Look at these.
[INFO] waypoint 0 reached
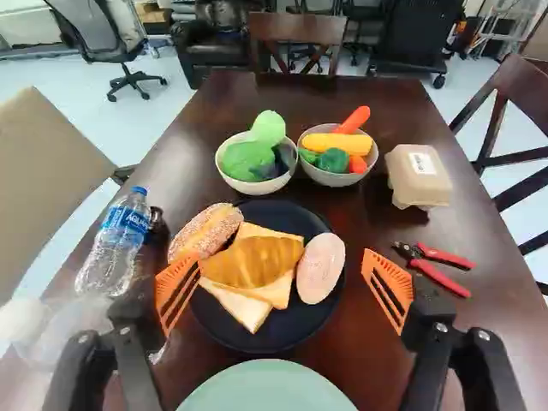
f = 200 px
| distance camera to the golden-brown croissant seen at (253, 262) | 10.2 inches |
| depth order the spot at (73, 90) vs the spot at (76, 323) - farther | the spot at (73, 90) |
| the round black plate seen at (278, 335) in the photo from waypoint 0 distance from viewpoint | 10.9 inches |
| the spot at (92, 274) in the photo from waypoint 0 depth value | 11.0 inches |
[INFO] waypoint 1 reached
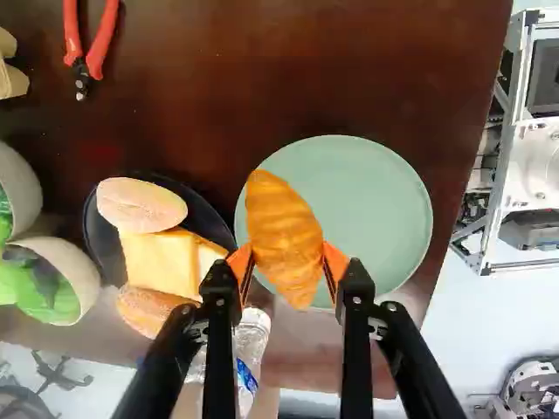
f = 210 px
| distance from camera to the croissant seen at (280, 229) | 6.5 inches |
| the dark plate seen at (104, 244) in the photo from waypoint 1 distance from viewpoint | 13.3 inches |
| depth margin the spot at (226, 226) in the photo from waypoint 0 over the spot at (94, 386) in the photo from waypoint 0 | 9.0 inches |
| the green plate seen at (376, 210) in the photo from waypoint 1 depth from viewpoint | 10.6 inches |
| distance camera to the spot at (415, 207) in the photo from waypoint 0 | 16.0 inches |
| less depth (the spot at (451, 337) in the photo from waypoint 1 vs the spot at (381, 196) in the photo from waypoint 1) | the spot at (381, 196) in the photo from waypoint 1 |
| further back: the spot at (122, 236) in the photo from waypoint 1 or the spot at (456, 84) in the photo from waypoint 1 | the spot at (122, 236) in the photo from waypoint 1 |
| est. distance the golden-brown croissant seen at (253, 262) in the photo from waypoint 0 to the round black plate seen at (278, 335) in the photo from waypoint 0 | 4.3 inches |
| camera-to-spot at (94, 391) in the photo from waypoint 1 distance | 77.8 inches |
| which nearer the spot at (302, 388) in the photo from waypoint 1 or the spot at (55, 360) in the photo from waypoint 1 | the spot at (302, 388) in the photo from waypoint 1 |
